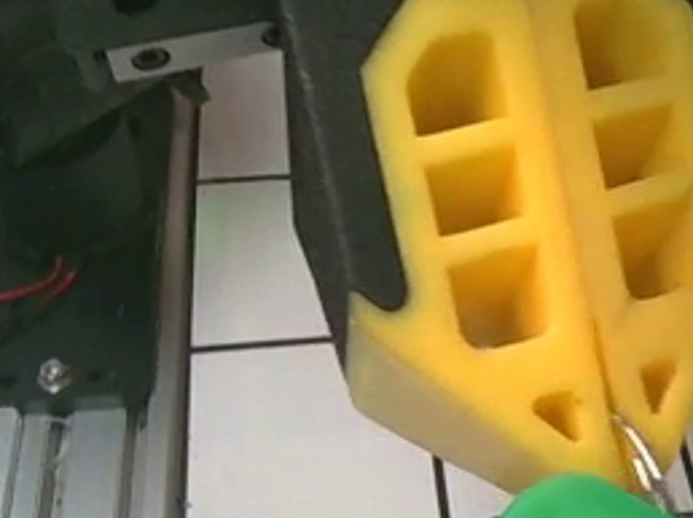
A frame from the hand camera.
the surface at [286, 189] ↔ the surface at [474, 229] distance	40 centimetres.
the surface at [334, 173] ↔ the surface at [576, 237] distance	3 centimetres.
the surface at [122, 44] ↔ the surface at [194, 14] distance	1 centimetre.
the surface at [576, 237] z distance from camera	11 centimetres.
distance camera to the surface at [286, 189]	52 centimetres.
the surface at [122, 44] depth value	15 centimetres.
the surface at [474, 229] depth estimate	12 centimetres.
